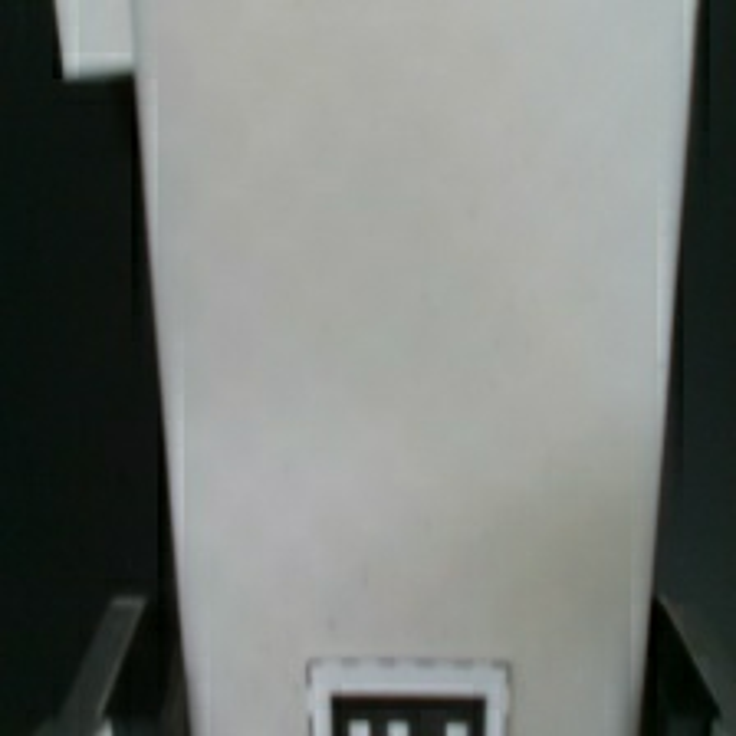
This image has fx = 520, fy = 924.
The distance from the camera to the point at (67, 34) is 18 cm.
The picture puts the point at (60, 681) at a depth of 26 cm.
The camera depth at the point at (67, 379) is 24 cm.
